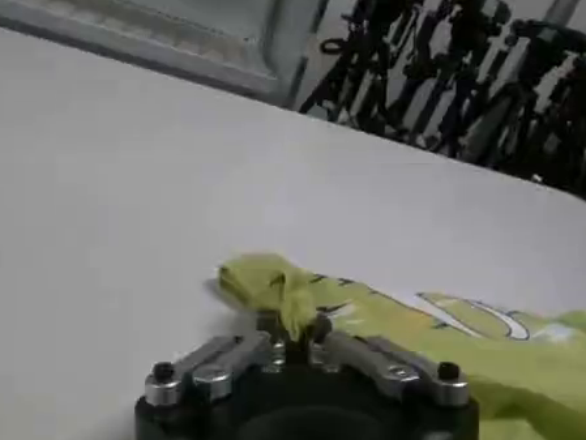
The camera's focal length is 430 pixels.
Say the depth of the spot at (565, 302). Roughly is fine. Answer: 15in
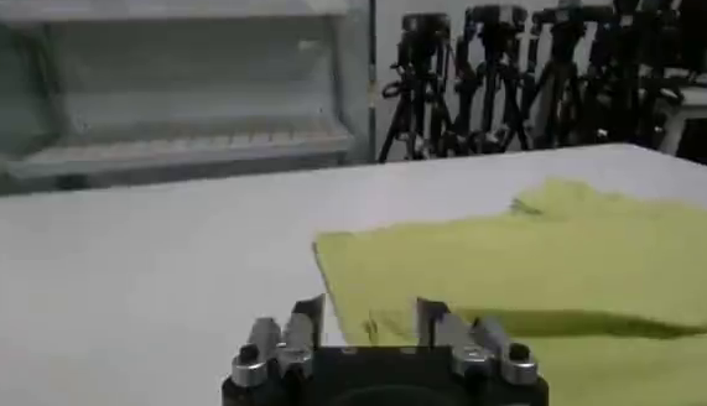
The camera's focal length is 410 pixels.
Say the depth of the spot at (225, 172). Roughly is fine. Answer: 58in
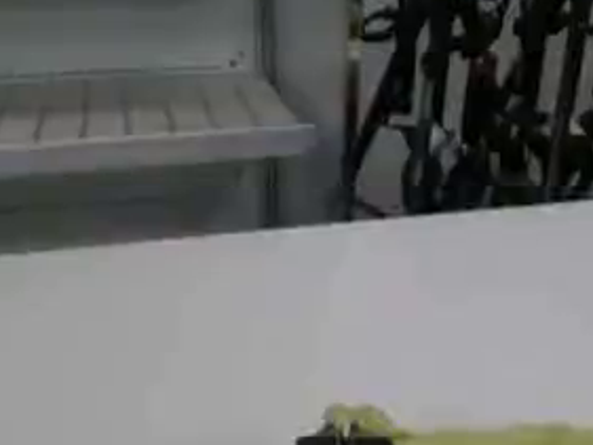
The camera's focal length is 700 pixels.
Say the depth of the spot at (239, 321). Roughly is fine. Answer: 15in
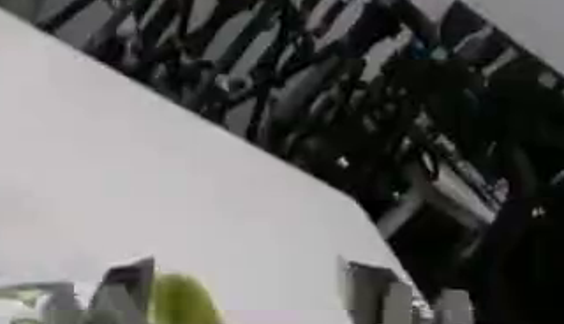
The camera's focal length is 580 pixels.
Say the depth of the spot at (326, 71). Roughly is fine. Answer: 60in
